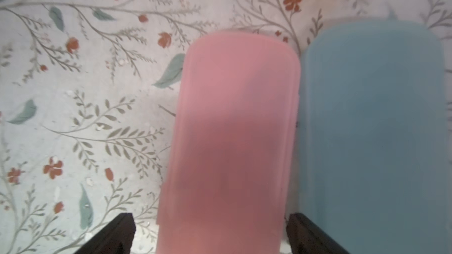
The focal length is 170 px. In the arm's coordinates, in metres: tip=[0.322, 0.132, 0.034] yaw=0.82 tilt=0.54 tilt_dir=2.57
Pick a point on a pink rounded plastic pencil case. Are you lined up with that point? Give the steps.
Pink rounded plastic pencil case: pixel (225, 186)
Going straight down, the gripper lands at: (215, 208)
Offset right in the picture ≈ 0.007 m
Offset up in the picture ≈ 0.015 m
Picture right, in the arm's axes = (cos(yaw), sin(yaw)) = (cos(0.82), sin(0.82)) = (0.682, 0.731)
Picture up, in the arm's axes = (-sin(yaw), cos(yaw)) = (-0.731, 0.682)
Move = offset right × picture right + offset up × picture up = 0.007 × (0.682, 0.731) + 0.015 × (-0.731, 0.682) = (-0.006, 0.015) m
Goal = tip + move = (0.322, 0.132) + (-0.006, 0.015) = (0.316, 0.147) m
Distance to move = √((-0.006)² + 0.015²) = 0.016 m
Lined up (within 0.02 m)? 0.016 < 0.02, so yes
